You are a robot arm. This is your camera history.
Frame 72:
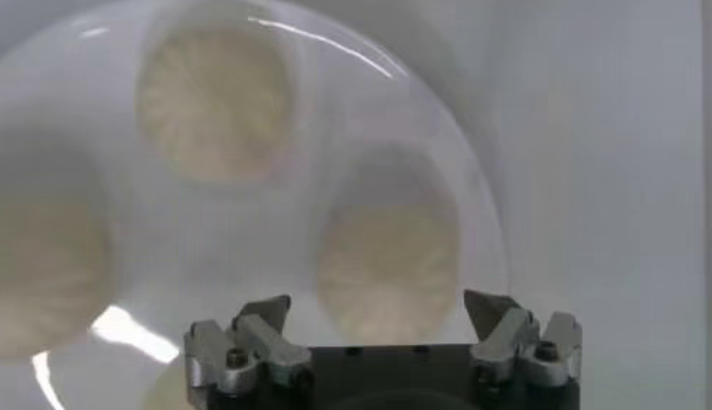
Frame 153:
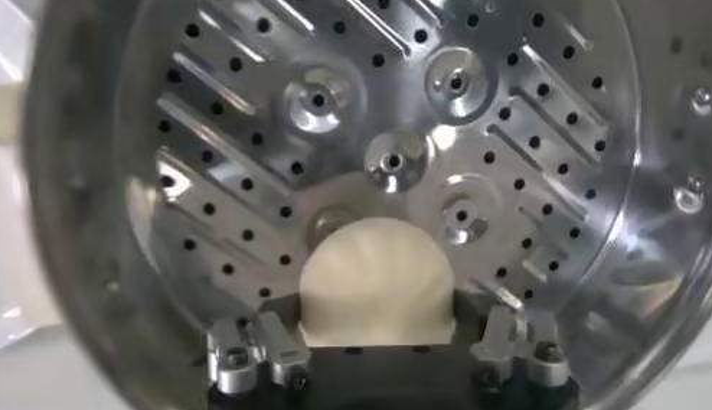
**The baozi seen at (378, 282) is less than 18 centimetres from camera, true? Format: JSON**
{"answer": false}

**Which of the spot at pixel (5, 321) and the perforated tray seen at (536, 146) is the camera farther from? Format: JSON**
{"answer": "spot at pixel (5, 321)"}

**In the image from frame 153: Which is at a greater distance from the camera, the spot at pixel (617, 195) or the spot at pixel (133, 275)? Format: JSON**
{"answer": "spot at pixel (617, 195)"}

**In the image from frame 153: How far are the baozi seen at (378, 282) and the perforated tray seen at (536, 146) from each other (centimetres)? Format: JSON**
{"answer_cm": 11.2}

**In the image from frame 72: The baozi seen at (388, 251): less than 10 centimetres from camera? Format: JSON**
{"answer": false}

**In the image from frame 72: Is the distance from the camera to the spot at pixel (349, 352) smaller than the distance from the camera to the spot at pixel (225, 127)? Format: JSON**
{"answer": true}

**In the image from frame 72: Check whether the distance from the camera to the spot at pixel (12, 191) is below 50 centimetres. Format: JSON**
{"answer": true}

